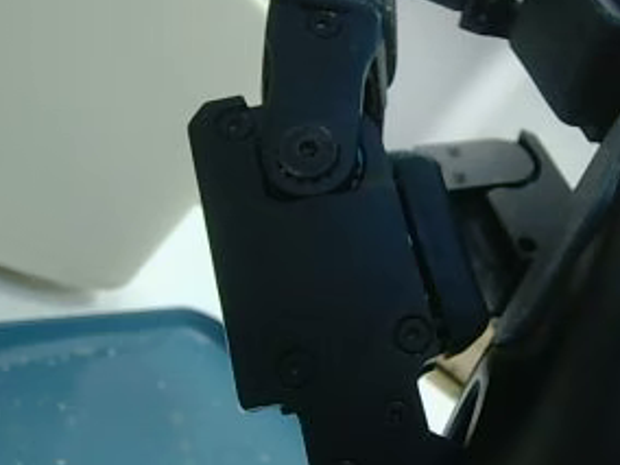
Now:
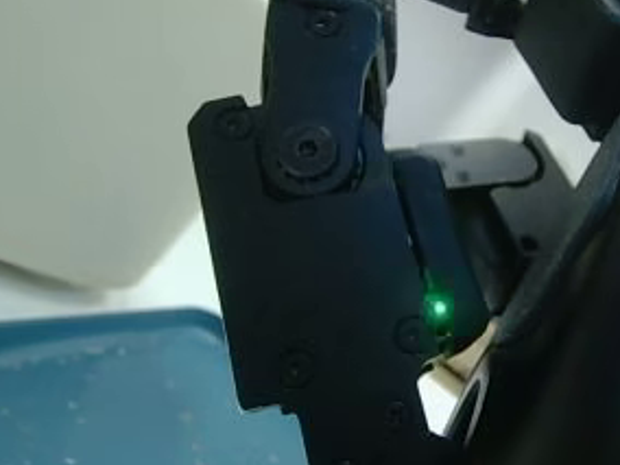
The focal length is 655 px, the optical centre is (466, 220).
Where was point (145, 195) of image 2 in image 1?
[134, 195]
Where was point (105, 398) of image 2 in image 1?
[96, 399]
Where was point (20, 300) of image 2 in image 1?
[9, 301]
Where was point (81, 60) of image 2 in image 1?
[69, 60]
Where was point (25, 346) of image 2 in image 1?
[14, 347]
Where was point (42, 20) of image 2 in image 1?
[29, 20]
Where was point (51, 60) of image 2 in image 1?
[38, 60]
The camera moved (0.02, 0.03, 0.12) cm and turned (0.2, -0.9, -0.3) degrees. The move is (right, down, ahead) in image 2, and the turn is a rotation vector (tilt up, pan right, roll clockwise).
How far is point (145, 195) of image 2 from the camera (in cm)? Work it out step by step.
Match in image 1: (134, 195)
Lens distortion: small
Corrected for the turn = (134, 195) rotated by (-0.2, 0.9, 0.3) degrees = (147, 196)
Shift in x = 147 - 145 = 2 px, too small to triangulate
Depth ≈ 28.4 cm
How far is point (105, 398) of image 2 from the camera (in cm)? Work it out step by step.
Match in image 1: (96, 399)
Lens distortion: small
Corrected for the turn = (96, 399) rotated by (-0.2, 0.9, 0.3) degrees = (108, 398)
Shift in x = 108 - 105 = 3 px, too small to triangulate
Depth ≈ 23.7 cm
